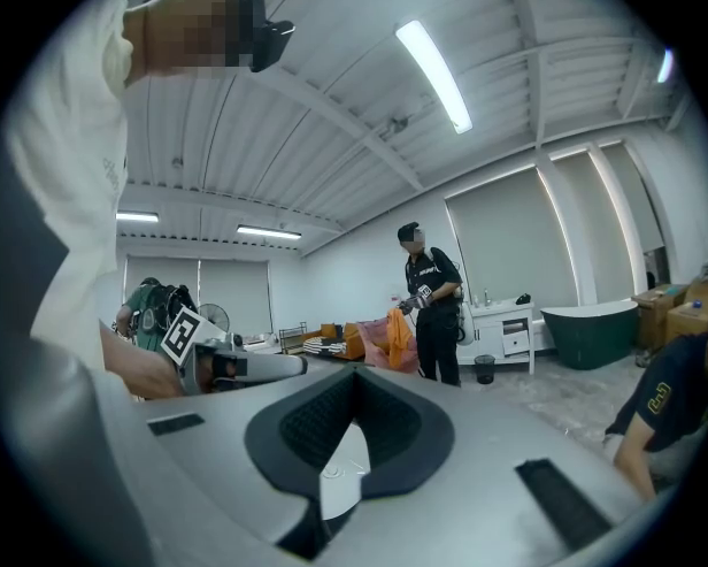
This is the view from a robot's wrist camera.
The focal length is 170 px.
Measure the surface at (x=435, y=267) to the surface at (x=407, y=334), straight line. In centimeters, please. about 59.0 centimeters
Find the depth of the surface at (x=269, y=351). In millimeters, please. about 3820 millimeters
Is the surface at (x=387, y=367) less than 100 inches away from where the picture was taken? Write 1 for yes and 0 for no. 1
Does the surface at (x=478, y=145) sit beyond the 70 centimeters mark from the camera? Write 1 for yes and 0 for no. 1
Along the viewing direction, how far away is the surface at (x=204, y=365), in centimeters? about 15.6 centimeters
